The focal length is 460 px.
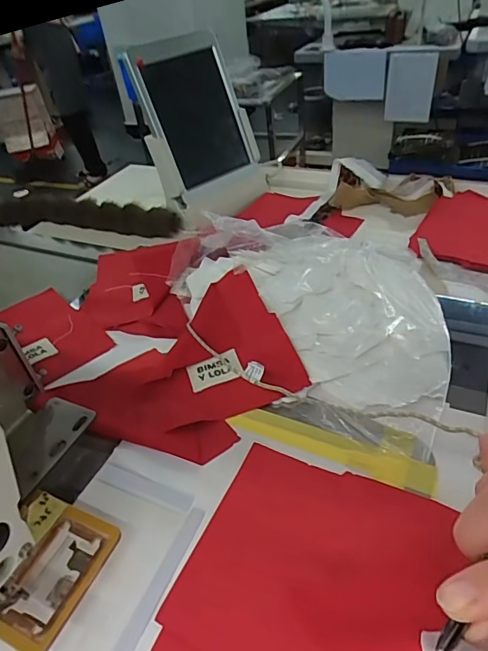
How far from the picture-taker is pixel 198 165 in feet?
2.134

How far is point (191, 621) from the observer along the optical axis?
282mm

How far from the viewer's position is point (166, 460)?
36.9cm

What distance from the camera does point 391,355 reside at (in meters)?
0.415

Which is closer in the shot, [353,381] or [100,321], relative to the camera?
[353,381]

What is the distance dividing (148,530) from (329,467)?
0.461 ft

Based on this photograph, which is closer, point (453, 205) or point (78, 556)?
point (78, 556)

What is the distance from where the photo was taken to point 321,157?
271.8 centimetres

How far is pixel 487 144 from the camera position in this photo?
2436 mm

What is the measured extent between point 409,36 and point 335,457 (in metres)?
2.742

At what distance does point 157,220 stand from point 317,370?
1.250 ft

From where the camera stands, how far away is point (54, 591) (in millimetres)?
304

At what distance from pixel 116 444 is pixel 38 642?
0.149 m

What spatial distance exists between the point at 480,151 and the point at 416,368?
2.408 m

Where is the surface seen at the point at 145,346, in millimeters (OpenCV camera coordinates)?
(-102, 22, 478)

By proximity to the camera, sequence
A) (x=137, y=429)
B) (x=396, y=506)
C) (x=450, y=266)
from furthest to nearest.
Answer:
(x=450, y=266), (x=137, y=429), (x=396, y=506)

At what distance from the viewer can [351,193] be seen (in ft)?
2.233

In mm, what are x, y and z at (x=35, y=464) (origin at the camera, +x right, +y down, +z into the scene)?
(-153, 102, 340)

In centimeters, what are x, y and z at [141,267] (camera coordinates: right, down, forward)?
(-11.7, -6.6, 52.7)

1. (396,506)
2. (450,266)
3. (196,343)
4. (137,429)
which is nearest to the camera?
(396,506)

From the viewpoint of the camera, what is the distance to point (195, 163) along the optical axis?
0.648 m

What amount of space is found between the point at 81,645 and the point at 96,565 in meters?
0.044

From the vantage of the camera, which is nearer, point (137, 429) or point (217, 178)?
point (137, 429)
